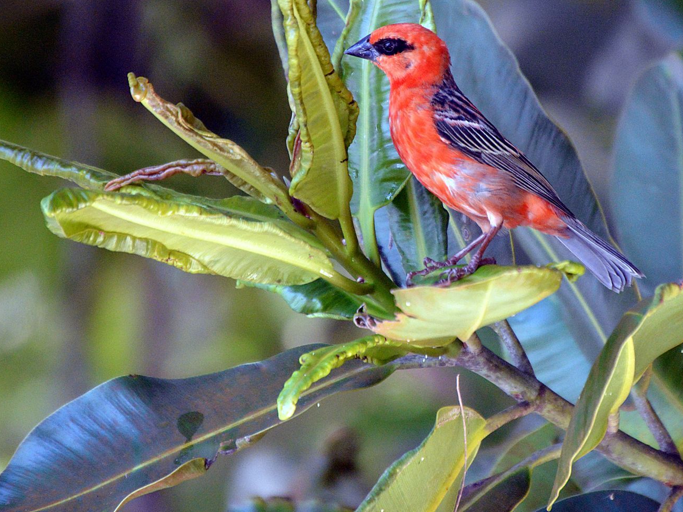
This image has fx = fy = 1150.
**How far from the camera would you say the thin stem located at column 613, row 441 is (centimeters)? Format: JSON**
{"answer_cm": 34.9}

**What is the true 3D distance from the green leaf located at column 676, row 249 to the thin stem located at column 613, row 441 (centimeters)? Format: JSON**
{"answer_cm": 12.3}

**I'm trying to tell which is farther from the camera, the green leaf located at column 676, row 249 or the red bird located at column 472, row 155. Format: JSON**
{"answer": "green leaf"}

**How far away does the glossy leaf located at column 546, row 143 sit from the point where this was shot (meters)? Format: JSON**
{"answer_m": 0.424}

